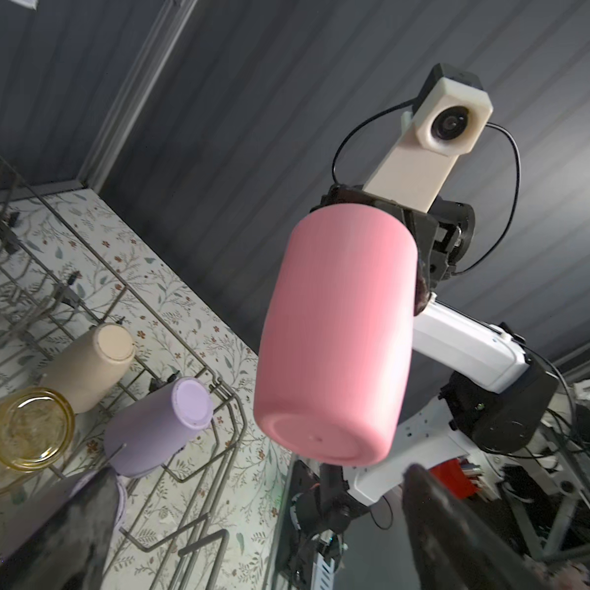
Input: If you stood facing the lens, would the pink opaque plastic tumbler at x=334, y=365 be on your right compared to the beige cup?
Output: no
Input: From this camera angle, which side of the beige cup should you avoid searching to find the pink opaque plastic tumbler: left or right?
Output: left
